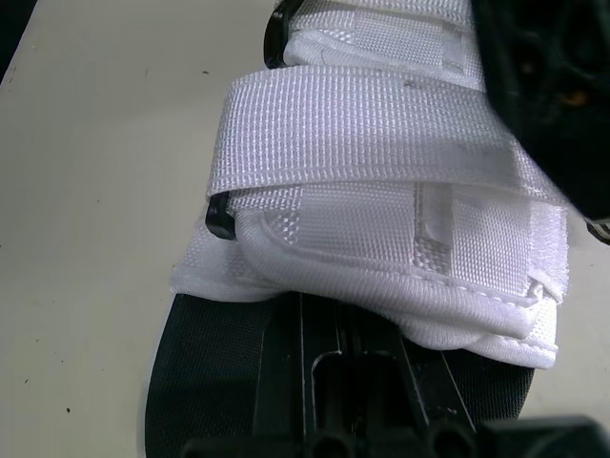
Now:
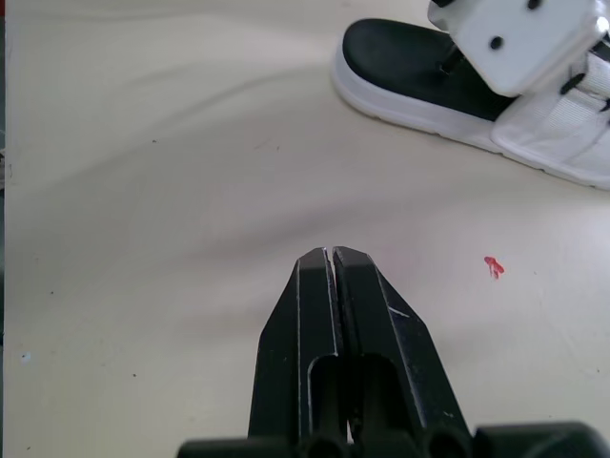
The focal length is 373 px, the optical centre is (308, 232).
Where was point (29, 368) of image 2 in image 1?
out of view
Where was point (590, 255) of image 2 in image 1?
out of view
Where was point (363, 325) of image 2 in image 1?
on the gripper
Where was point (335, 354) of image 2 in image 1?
on the gripper
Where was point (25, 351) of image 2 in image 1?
out of view
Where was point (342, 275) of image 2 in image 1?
on the gripper
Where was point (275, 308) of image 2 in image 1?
on the gripper
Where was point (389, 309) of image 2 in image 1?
on the gripper
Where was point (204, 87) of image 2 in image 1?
out of view
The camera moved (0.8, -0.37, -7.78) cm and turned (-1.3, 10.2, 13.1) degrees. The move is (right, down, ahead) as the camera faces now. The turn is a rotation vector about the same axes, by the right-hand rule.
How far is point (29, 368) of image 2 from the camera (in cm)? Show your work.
Same point in image 1: out of view, so can't triangulate
Estimated depth ≈ 13.8 cm
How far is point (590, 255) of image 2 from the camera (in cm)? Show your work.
Same point in image 1: out of view, so can't triangulate
Estimated depth ≈ 18.6 cm
